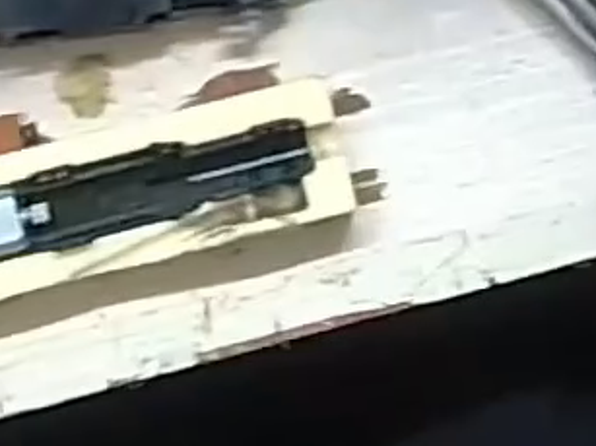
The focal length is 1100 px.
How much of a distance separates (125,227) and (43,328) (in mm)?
48

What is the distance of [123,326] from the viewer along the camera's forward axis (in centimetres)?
37.3

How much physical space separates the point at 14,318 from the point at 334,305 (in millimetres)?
108

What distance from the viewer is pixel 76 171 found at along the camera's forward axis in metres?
0.35

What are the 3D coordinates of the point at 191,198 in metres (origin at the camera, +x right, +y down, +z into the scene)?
(-0.034, -0.007, 0.355)

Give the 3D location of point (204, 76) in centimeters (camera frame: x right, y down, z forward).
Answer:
(-3.1, -4.9, 37.7)

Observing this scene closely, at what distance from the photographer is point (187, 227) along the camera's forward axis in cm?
35.5

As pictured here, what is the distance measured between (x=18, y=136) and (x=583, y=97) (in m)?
0.19

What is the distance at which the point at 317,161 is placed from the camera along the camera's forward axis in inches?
14.10

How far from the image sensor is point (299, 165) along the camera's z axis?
1.176 feet

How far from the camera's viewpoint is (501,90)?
38.0cm

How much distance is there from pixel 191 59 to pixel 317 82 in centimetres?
4.6

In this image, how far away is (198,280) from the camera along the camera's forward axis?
1.233ft

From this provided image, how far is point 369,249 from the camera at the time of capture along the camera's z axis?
38.3 cm

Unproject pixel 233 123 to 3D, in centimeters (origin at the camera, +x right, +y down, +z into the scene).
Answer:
(-2.0, -3.2, 35.8)

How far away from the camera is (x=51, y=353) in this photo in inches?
14.59

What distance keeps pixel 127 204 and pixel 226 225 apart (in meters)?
0.03

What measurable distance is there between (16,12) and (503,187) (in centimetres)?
17.1
